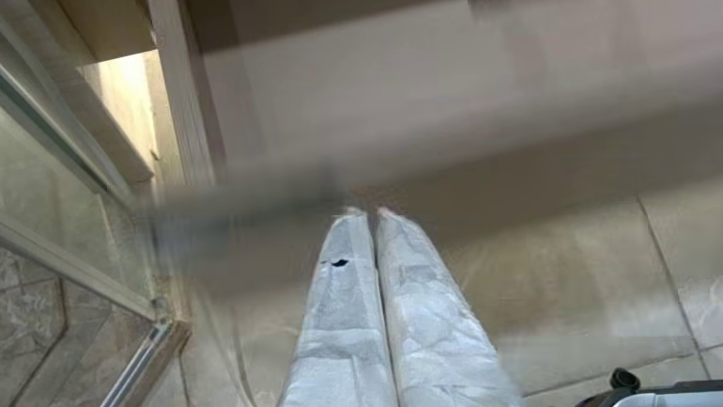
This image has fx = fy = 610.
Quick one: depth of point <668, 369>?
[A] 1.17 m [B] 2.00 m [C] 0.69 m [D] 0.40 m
C
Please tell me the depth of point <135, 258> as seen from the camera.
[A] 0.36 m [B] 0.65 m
B
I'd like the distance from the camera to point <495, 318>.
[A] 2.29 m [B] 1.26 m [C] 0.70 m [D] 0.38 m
C
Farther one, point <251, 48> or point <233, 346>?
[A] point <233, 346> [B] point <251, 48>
A
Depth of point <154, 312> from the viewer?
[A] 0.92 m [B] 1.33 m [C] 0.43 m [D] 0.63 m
D
